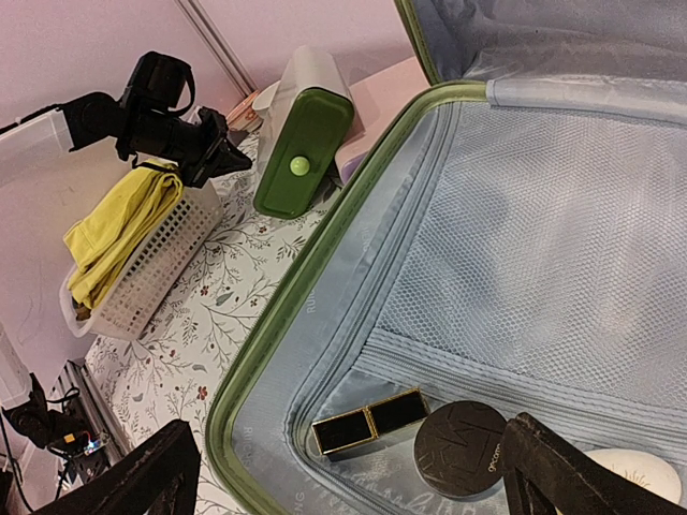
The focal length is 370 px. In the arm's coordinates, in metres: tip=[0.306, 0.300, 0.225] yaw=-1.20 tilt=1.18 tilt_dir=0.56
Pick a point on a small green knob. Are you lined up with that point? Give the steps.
Small green knob: pixel (298, 163)
Going straight down, the gripper lands at: (442, 472)
Error right in the picture ≈ -0.115 m
Error up in the picture ≈ 0.346 m
Picture right, in the arm's axes = (cos(yaw), sin(yaw)) = (cos(-1.20), sin(-1.20)) = (0.362, -0.932)
Picture up, in the arm's axes = (-sin(yaw), cos(yaw)) = (0.932, 0.362)
Move = error right × picture right + error up × picture up = -0.115 × (0.362, -0.932) + 0.346 × (0.932, 0.362) = (0.281, 0.232) m
New position = tip + move = (0.306, 0.300) + (0.281, 0.232) = (0.587, 0.532) m
Length of the move = √(0.281² + 0.232²) = 0.364 m
Lined up (within 0.02 m)? 0.364 ≥ 0.02, so no
